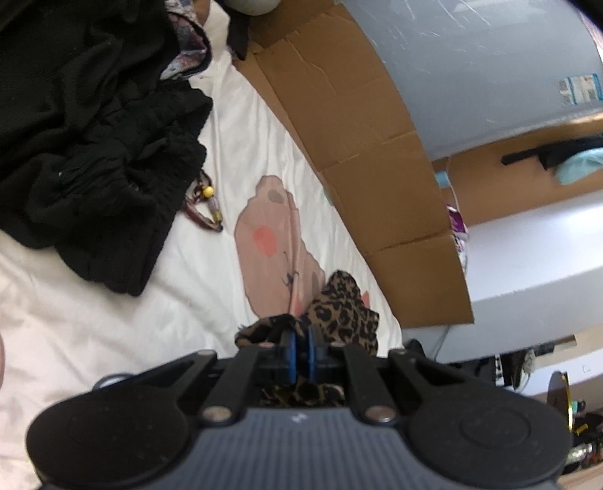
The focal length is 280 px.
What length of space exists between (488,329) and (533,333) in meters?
0.130

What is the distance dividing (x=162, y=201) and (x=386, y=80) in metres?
0.426

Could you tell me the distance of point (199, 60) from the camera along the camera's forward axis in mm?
200

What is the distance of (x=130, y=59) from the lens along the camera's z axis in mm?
143

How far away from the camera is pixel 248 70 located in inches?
15.55

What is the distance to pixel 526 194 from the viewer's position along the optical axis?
1.779ft

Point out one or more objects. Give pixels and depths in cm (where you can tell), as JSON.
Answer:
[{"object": "bed sheet", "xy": [158, 316], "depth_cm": 17.8}, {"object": "leopard-print garment", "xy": [345, 315]}]

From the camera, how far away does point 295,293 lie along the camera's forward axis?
0.309m

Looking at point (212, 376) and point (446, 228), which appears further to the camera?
point (446, 228)

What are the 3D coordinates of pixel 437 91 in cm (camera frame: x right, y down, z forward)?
(25.4, -31.5, 39.8)

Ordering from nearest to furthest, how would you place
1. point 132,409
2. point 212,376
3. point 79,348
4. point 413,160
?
point 132,409
point 212,376
point 79,348
point 413,160

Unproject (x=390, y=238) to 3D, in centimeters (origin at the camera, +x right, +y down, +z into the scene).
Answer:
(16.5, -3.9, 49.4)

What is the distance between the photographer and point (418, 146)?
40.3 centimetres

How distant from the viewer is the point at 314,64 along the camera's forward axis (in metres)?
0.418

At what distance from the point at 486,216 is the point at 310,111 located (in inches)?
21.36

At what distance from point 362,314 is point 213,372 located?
0.305 meters

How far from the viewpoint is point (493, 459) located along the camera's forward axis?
3.3 centimetres

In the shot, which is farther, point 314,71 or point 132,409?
point 314,71
